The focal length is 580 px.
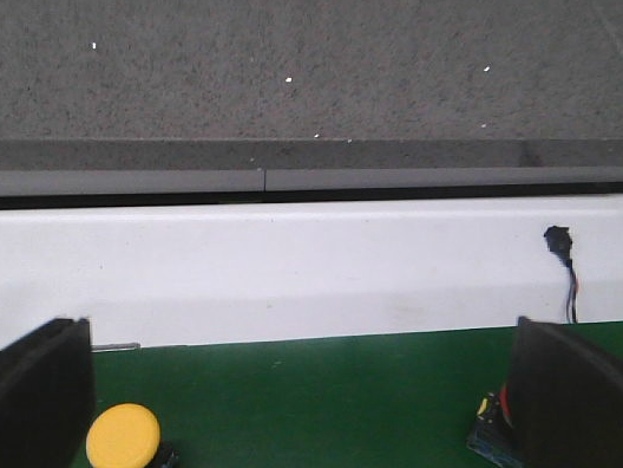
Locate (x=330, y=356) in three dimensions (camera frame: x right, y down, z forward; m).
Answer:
(0.014, 0.088, 0.420)

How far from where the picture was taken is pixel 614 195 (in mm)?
620

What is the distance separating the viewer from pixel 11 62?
53.8 cm

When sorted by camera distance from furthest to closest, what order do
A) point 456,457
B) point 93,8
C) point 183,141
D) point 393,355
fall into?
point 93,8, point 183,141, point 393,355, point 456,457

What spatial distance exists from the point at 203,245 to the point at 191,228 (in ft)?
0.076

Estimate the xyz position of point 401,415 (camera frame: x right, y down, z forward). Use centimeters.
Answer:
(6.2, 12.4, 40.1)

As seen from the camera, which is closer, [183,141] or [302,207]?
[183,141]

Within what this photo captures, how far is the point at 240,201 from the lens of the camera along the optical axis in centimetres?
58.5

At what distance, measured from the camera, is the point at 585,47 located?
24.21 inches

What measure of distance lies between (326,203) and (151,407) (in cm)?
27.6

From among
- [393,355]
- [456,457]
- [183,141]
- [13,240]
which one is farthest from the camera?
[13,240]

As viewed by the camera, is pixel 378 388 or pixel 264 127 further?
pixel 264 127

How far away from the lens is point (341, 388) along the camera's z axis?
0.407 metres

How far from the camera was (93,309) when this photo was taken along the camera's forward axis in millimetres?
501

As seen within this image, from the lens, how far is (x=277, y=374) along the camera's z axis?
0.410 m

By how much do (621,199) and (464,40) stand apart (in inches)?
9.24

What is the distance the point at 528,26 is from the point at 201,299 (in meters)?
0.452

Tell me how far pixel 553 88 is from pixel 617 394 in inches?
22.06

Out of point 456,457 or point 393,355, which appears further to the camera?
point 393,355

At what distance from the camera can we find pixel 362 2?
0.636m

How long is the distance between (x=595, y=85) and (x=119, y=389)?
51.6 centimetres

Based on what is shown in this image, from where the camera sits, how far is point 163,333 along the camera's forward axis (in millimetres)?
490

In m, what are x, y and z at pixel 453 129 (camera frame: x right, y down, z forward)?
(0.130, -0.095, 0.529)
